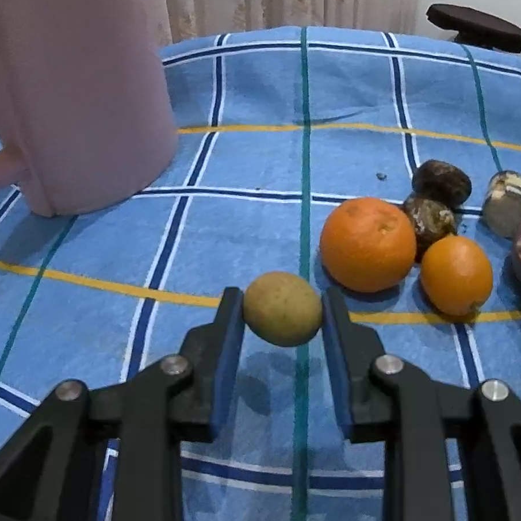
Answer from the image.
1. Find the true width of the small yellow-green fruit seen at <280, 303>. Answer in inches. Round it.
1
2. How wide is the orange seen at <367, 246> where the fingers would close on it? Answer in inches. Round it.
2
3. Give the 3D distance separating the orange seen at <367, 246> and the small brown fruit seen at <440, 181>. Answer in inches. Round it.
3
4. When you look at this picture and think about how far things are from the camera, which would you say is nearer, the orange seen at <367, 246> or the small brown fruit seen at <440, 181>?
orange
